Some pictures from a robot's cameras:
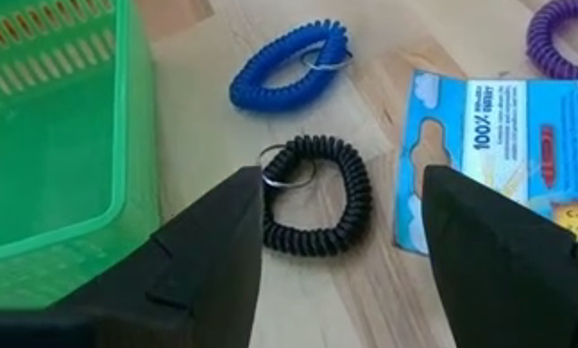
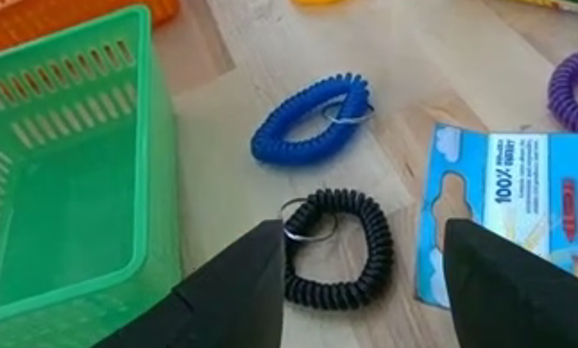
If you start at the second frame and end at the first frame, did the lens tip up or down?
down
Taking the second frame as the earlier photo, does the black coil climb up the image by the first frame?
yes
